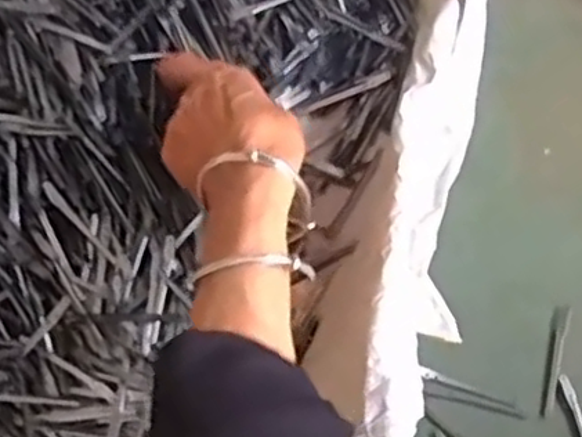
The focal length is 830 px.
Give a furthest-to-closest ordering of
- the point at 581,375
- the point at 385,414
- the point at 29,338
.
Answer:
the point at 29,338, the point at 581,375, the point at 385,414

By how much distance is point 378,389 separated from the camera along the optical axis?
0.43 meters

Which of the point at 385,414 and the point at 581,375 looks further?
the point at 581,375

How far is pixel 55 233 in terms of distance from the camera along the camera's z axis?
0.54 metres

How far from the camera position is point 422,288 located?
1.587ft

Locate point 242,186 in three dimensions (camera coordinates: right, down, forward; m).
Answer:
(-0.023, -0.016, 0.424)

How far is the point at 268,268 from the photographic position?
14.82 inches

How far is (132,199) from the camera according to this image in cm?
54.9

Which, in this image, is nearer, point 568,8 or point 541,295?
point 541,295

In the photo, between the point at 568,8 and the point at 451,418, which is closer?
the point at 451,418

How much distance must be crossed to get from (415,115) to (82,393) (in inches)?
10.13

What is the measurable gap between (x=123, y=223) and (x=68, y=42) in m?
0.11

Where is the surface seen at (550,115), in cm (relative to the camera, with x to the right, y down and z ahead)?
(17.0, -6.8, 53.3)

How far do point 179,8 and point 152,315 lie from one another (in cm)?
18.8

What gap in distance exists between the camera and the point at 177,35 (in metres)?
0.54

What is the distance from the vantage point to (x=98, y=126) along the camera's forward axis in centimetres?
52.9

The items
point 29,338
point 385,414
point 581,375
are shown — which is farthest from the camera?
point 29,338

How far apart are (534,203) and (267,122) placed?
178 mm

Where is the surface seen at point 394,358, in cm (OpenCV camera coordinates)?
(5.5, 7.4, 43.5)

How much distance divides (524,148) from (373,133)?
0.322 ft

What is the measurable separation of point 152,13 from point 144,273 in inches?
6.33

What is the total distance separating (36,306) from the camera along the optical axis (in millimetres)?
524

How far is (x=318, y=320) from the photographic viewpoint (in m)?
0.51
